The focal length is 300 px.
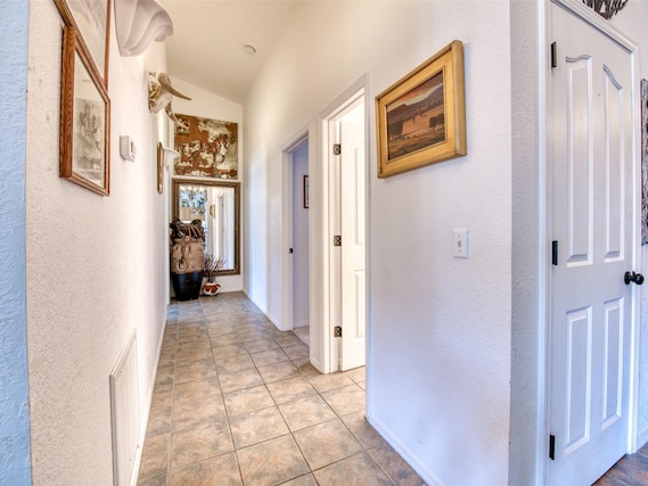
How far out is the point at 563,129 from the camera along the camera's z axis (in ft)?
3.68

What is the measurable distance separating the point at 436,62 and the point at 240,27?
9.42ft

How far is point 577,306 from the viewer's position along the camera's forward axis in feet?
3.89

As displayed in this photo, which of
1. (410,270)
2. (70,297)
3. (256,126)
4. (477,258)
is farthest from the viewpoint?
(256,126)

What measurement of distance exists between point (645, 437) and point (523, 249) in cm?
151

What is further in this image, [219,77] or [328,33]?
[219,77]

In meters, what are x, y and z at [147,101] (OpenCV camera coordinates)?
(-1.25, -1.00, 2.20)

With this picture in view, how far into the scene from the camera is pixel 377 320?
1.66 metres

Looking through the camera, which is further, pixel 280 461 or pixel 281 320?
pixel 281 320

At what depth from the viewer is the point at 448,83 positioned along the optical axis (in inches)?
45.2

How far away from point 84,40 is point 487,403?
164cm

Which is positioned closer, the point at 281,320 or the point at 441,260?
the point at 441,260

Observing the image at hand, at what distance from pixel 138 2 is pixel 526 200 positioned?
1611 mm

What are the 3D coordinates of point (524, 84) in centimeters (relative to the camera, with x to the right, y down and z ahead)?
(67, -53, 100)

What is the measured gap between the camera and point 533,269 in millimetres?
1029

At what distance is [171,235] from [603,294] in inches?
192

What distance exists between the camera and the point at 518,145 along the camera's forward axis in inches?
38.8

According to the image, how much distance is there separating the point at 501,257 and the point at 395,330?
0.68 meters

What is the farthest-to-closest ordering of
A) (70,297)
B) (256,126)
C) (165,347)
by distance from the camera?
1. (256,126)
2. (165,347)
3. (70,297)

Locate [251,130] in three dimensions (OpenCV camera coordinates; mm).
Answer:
(-1085, -1690, 4593)

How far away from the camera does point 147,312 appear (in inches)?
76.9

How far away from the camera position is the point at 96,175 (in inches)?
35.8

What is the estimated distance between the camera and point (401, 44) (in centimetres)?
143
